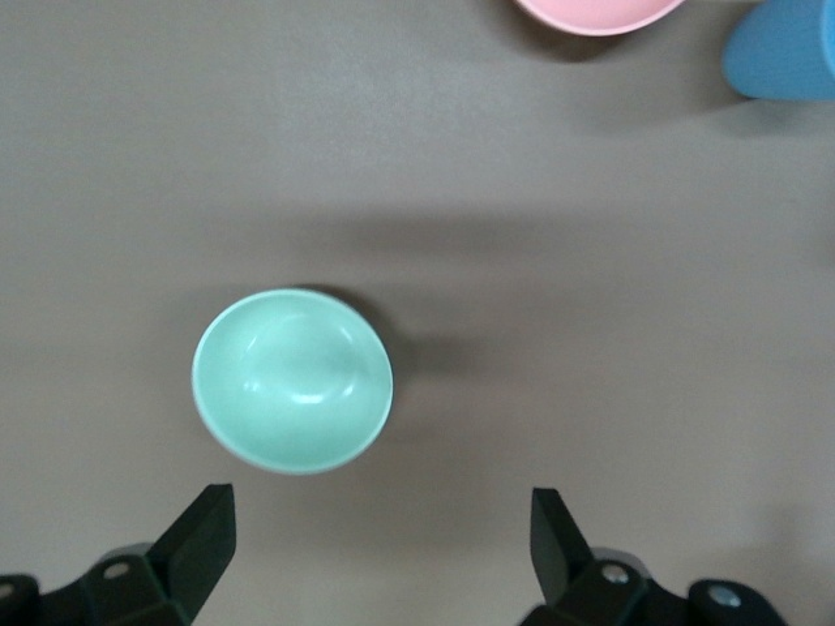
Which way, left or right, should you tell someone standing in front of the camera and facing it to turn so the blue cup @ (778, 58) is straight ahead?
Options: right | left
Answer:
left
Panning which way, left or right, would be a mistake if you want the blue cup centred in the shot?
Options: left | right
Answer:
left
